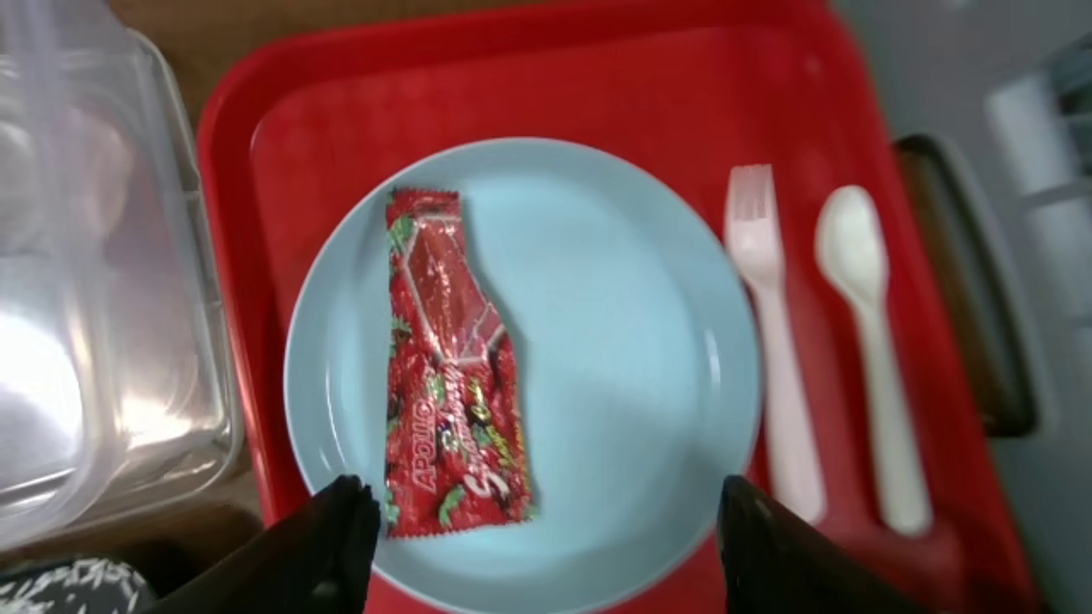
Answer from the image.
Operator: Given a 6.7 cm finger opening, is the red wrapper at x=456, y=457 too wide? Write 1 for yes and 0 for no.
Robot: 0
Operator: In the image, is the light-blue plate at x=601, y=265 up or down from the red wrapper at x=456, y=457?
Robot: up
